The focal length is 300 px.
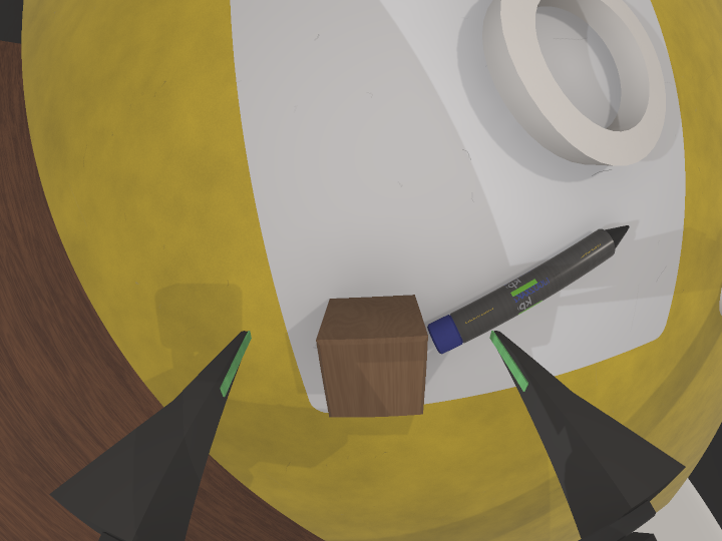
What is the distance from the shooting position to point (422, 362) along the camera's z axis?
108 mm

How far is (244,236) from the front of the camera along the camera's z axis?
139 mm

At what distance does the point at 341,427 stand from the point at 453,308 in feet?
0.354

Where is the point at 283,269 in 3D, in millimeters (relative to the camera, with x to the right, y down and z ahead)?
(-38, 0, 143)

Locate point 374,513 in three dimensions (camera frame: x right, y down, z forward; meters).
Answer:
(0.013, 0.234, 0.219)

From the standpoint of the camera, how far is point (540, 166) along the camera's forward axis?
0.121 metres

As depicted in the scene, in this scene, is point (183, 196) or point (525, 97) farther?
point (183, 196)

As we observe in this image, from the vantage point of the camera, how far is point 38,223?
0.216m

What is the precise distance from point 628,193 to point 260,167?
204 millimetres

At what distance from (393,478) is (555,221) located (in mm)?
215

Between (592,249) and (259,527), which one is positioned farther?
(259,527)

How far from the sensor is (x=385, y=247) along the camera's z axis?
0.452 ft

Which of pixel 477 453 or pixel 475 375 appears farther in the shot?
pixel 477 453

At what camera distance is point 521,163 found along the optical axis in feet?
0.399

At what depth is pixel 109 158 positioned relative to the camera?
0.413 ft

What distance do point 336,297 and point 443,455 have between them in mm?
149

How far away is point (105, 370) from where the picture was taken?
0.854 feet

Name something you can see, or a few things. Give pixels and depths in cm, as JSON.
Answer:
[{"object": "marker", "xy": [524, 291], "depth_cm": 12.6}, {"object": "cube", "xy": [373, 357], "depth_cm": 10.8}]
